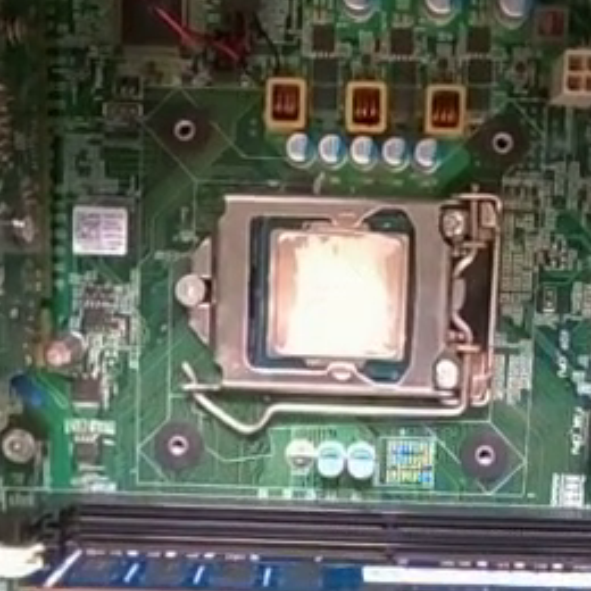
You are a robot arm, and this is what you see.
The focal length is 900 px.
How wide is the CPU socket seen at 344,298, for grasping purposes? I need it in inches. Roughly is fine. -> About 2 inches.
